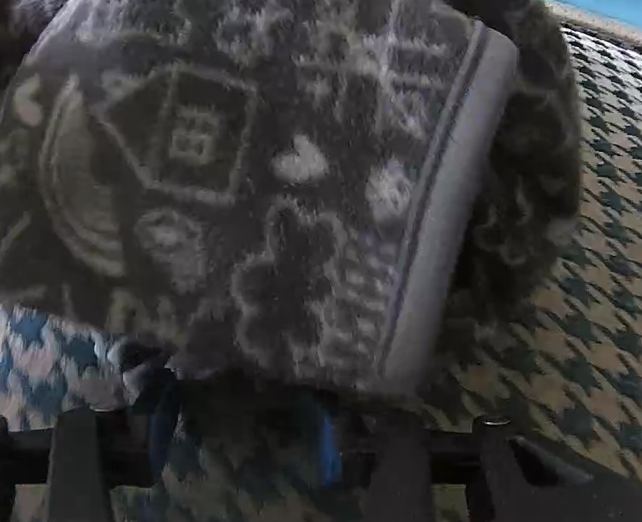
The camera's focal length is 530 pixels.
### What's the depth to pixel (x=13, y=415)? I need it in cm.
About 14.9 cm.

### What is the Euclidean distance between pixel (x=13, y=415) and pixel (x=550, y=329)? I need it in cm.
It's about 18.7 cm.

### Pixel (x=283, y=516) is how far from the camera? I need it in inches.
It's roughly 5.5 in from the lens.

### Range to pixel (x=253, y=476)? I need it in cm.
The depth is 14.6 cm.

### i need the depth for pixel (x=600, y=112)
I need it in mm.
The depth is 289 mm.

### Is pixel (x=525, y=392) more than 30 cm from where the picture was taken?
no

